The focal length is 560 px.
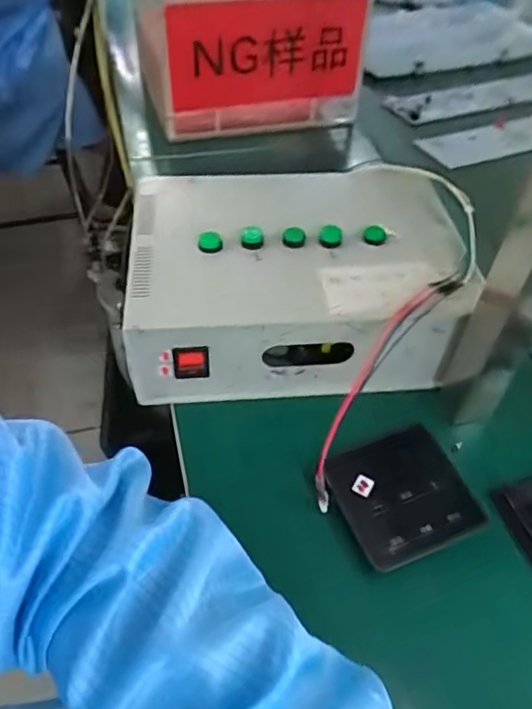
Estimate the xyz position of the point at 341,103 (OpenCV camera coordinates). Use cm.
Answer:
(9.6, -32.1, 71.6)

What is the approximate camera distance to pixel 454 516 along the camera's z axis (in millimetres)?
346

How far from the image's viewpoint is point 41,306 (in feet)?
5.791

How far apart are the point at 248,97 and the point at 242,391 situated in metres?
0.419

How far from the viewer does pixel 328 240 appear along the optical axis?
1.372ft

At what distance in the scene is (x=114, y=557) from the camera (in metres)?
0.250

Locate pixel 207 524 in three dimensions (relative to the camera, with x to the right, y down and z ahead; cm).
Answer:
(-2.9, 8.5, 28.0)

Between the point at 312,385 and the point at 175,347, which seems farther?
the point at 312,385

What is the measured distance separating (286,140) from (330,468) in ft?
1.627

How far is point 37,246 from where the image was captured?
5.405ft

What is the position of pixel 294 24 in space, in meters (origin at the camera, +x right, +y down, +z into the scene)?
(0.031, -0.362, 0.614)

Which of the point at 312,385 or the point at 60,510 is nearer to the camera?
the point at 60,510

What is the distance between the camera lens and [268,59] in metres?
0.636

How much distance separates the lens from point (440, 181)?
0.460 meters

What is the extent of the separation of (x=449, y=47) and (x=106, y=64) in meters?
0.592

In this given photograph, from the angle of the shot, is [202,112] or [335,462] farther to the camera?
[202,112]

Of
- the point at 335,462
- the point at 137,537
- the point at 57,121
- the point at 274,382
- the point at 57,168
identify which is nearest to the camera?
the point at 137,537

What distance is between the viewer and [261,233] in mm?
418

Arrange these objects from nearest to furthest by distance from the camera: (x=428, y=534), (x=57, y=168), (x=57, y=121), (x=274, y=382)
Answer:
(x=428, y=534) → (x=274, y=382) → (x=57, y=121) → (x=57, y=168)

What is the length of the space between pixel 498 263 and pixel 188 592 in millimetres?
263

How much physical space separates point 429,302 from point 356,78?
1.453 ft

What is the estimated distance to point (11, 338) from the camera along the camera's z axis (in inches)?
71.97

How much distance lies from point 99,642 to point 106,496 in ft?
0.212
